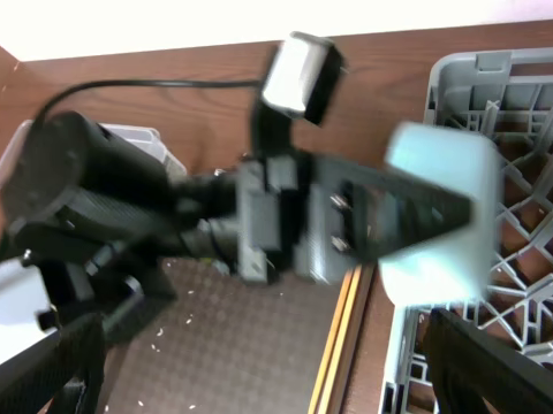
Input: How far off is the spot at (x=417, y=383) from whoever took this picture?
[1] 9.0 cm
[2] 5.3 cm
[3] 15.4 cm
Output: 1
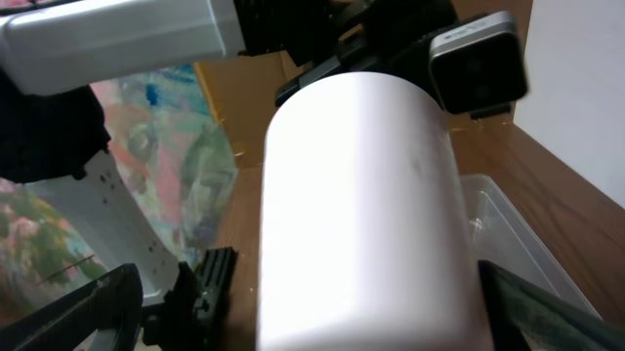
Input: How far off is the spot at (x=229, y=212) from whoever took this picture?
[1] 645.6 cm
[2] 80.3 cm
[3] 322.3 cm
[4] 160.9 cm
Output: 2
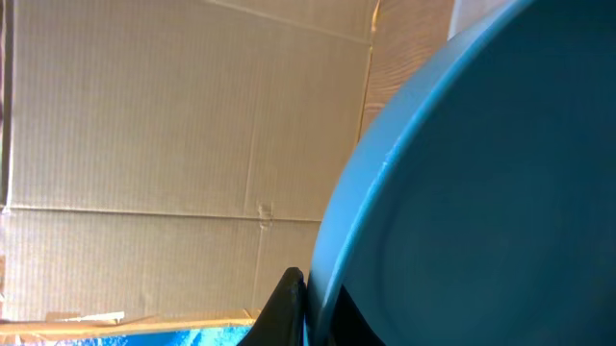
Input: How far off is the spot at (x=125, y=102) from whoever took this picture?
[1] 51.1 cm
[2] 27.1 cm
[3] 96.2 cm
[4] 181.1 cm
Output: 1
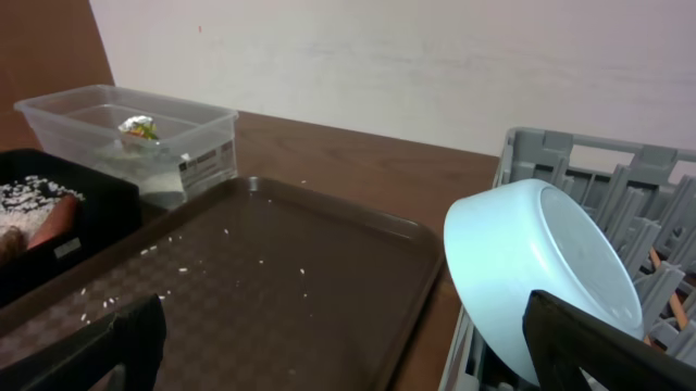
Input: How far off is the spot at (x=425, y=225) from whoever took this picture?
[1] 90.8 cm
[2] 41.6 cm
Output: 2
